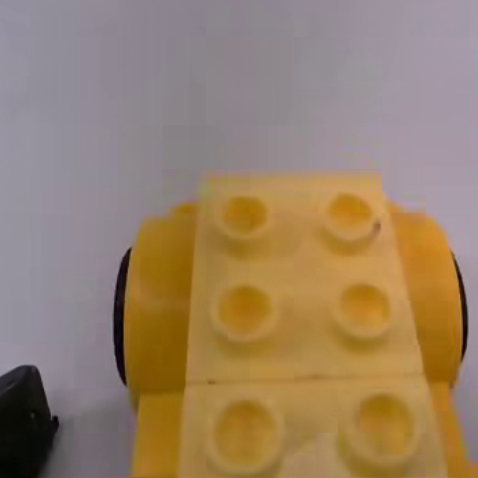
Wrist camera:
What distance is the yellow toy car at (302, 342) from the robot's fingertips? Roughly 27 mm.
